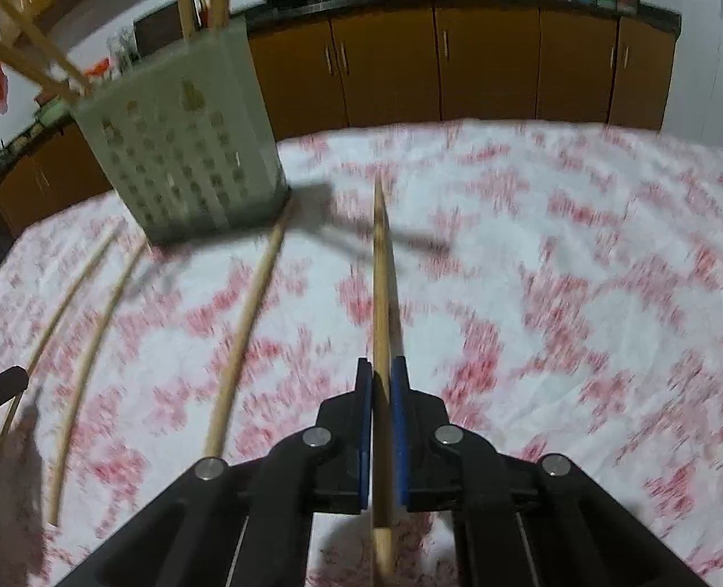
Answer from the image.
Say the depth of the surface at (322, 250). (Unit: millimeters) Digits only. 222
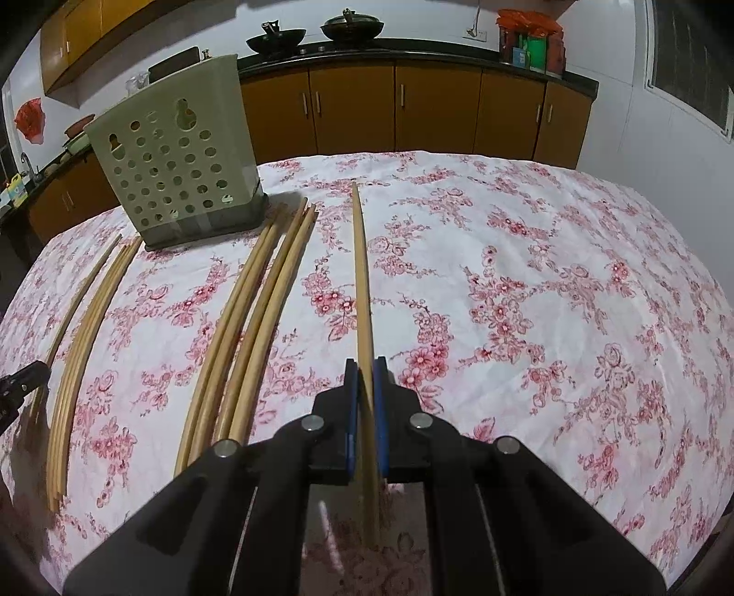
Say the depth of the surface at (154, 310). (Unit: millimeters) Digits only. 163
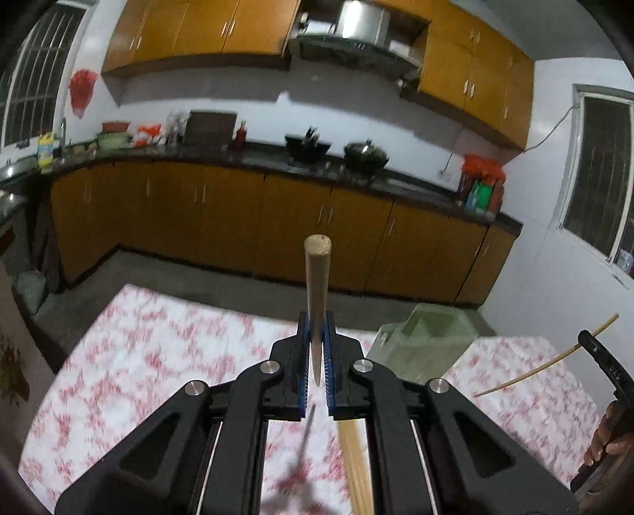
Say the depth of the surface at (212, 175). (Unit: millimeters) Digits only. 1274
